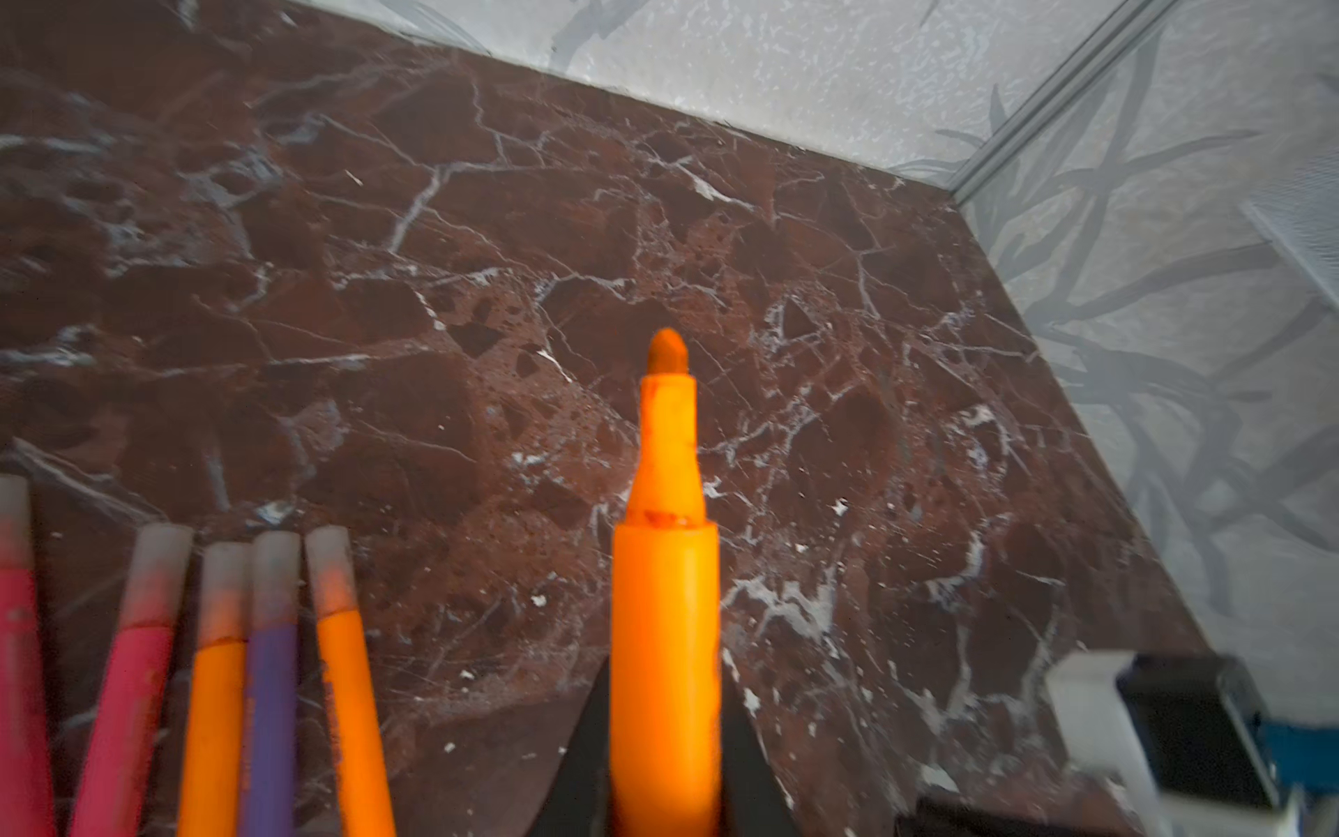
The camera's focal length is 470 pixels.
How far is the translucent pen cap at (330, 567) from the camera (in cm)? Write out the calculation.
True span ~ 3.5 cm
Edge pixels: (325, 527), (337, 612)
Span in pixels = sqrt((337 - 325)**2 + (612 - 527)**2) = 86 px
Distance = focal length * true span / span in pixels = 470 * 3.5 / 86 = 19.1 cm
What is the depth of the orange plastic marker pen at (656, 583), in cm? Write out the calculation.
True span ~ 1.4 cm
Edge pixels: (612, 583), (718, 583)
Span in pixels = 718 - 612 = 106 px
Distance = focal length * true span / span in pixels = 470 * 1.4 / 106 = 6.2 cm
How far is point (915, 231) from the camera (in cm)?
57.3
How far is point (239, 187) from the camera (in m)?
0.265
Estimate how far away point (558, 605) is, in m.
0.239
